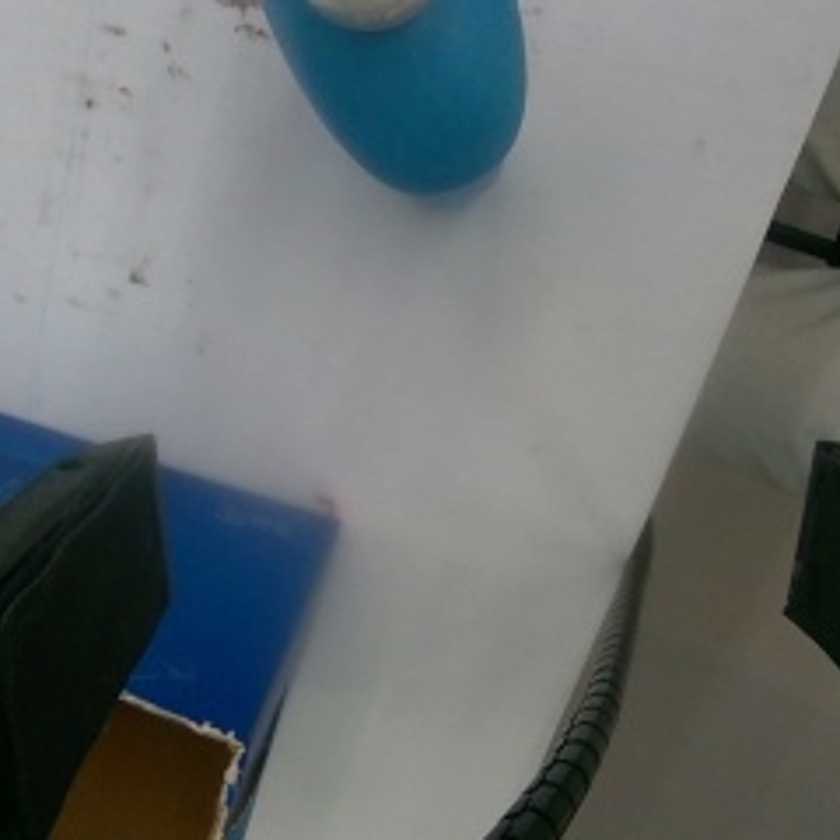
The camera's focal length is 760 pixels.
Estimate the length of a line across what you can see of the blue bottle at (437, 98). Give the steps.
Physical size ≈ 4.8 cm
Endpoints: (313, 98), (523, 98)
Size in the image = 523 - 313 = 210 px
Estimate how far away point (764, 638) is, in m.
1.05
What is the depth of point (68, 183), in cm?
33.7
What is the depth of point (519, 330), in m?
0.34
